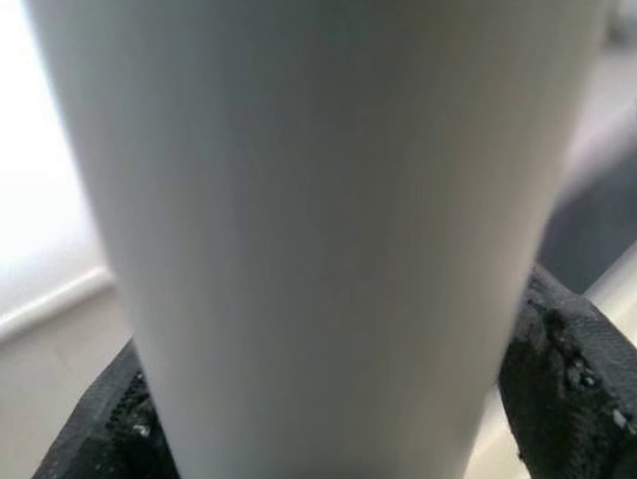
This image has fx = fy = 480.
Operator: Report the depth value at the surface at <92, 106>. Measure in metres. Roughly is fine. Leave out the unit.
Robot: 0.05
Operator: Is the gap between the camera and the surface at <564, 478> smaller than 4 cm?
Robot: no
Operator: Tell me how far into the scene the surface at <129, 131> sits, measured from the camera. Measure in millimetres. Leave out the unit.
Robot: 45
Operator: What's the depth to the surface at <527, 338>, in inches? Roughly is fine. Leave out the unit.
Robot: 3
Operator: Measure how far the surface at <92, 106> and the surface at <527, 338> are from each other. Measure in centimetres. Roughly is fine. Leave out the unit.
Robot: 6
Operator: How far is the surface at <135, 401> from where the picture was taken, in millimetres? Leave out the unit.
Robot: 62
